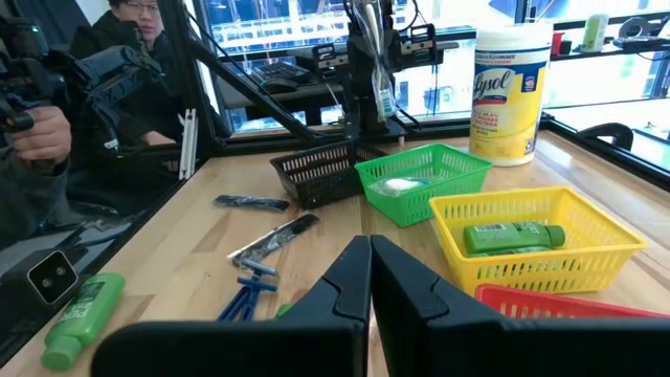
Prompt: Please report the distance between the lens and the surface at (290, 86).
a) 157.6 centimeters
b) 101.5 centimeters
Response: b

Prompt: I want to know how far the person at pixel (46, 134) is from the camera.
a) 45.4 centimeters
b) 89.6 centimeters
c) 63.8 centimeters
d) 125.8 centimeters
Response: a

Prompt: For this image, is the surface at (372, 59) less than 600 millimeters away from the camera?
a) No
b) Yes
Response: b

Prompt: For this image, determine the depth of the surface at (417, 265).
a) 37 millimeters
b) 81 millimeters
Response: b

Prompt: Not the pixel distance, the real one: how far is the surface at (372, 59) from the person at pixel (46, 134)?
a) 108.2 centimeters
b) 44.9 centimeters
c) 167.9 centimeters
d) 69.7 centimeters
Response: b

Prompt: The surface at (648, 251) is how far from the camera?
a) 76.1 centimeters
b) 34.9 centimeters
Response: b

